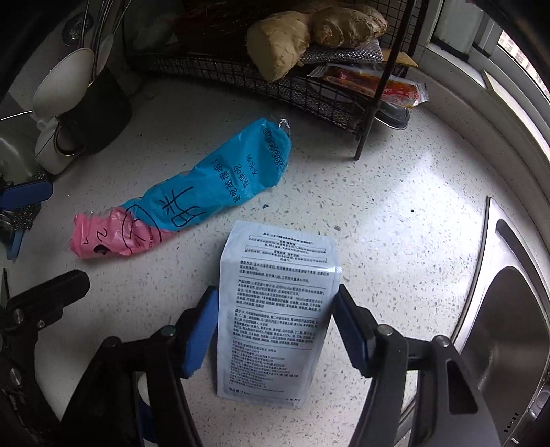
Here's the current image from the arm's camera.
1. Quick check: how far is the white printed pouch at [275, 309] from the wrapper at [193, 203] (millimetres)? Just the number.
80
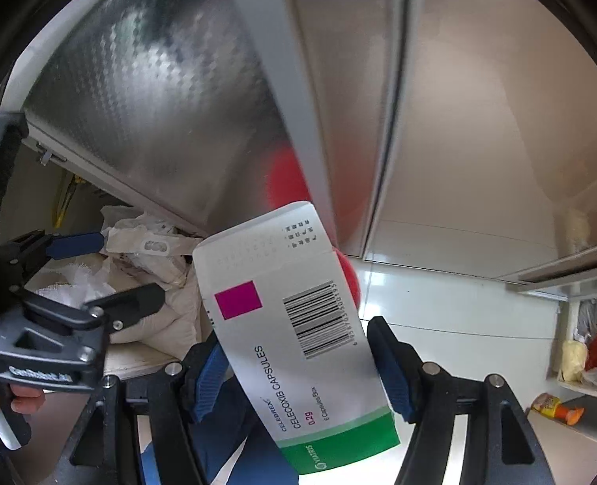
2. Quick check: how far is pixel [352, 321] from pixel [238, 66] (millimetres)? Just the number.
136
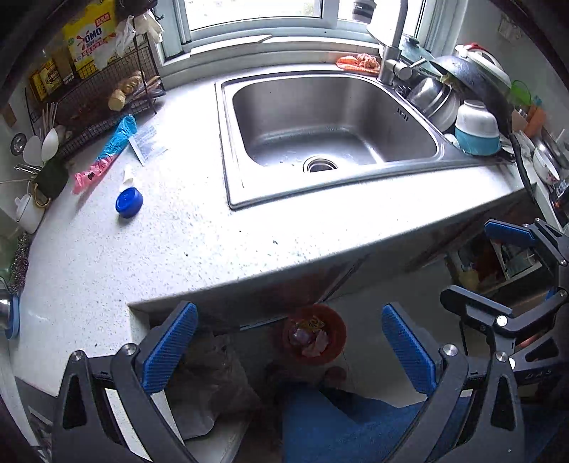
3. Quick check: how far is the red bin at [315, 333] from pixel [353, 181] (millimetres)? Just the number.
695
